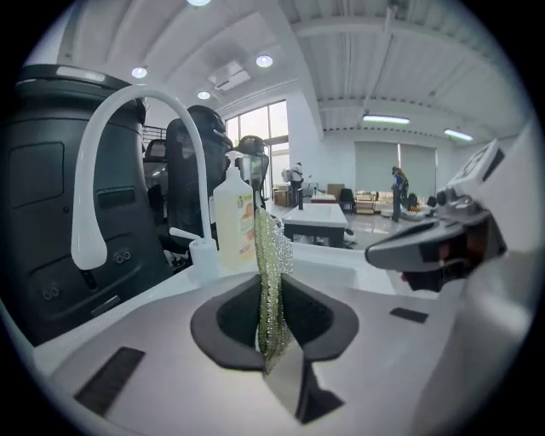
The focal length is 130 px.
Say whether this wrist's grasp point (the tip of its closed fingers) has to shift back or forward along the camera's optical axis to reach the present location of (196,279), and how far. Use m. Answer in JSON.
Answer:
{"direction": "forward", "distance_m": 0.139}

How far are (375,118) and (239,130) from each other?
206.11 inches

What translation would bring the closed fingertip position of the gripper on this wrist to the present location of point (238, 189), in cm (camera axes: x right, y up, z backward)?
(-8.5, 11.4, -19.1)

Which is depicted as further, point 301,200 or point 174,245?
point 301,200

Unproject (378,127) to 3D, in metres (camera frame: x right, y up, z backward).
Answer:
(3.498, 2.842, -2.936)

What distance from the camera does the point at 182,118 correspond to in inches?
5.81

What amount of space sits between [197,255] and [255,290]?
0.20 m

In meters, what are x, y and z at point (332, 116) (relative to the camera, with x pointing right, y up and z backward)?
(1.740, 2.775, -2.880)

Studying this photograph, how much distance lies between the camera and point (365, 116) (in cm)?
220.2

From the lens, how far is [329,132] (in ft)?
12.52

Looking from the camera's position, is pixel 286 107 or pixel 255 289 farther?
pixel 286 107

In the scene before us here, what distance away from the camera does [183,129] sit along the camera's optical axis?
1.397 feet

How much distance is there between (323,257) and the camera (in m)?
0.36

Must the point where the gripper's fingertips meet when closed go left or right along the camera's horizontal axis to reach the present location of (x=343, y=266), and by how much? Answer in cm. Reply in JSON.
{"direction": "right", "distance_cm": 19.5}

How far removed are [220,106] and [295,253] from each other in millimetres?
6554

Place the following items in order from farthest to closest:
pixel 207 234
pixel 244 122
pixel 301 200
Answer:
pixel 244 122, pixel 301 200, pixel 207 234

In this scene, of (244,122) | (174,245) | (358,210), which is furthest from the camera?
(244,122)

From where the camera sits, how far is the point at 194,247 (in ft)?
0.74

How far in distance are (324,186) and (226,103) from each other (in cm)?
518.7

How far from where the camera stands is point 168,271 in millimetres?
390

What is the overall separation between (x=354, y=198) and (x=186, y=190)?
15.984 feet

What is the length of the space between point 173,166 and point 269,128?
5.43 metres

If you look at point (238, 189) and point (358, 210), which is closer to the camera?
point (238, 189)

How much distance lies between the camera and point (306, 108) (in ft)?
12.56

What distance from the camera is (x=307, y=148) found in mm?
4279

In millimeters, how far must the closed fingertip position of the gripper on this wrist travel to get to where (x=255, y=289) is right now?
30

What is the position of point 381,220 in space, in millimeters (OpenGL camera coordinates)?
(3253, -161, -3098)
